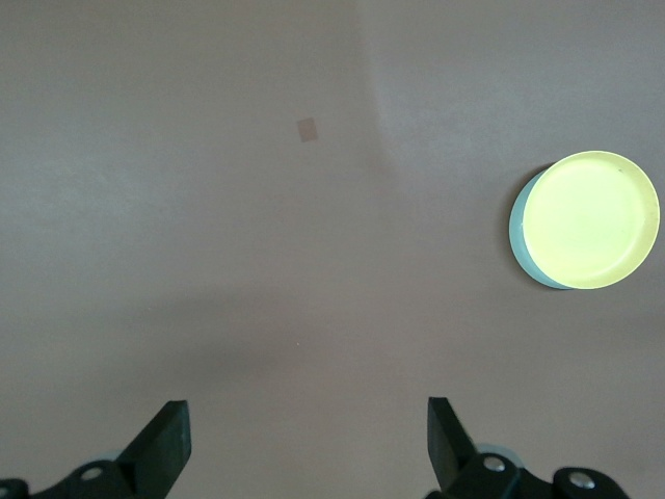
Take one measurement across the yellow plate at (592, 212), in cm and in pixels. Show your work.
Real size ≈ 18.6 cm
Edges: (591, 152), (591, 288)
Size in the image = 288 - 152 = 136 px
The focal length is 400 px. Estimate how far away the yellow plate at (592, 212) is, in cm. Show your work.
Depth = focal length · real size / size in the image = 400 · 18.6 / 136 = 54.7 cm
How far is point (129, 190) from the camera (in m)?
0.564
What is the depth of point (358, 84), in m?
0.547
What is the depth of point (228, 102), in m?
0.549
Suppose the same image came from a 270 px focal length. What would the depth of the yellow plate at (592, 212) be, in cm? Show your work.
Depth = focal length · real size / size in the image = 270 · 18.6 / 136 = 36.9 cm
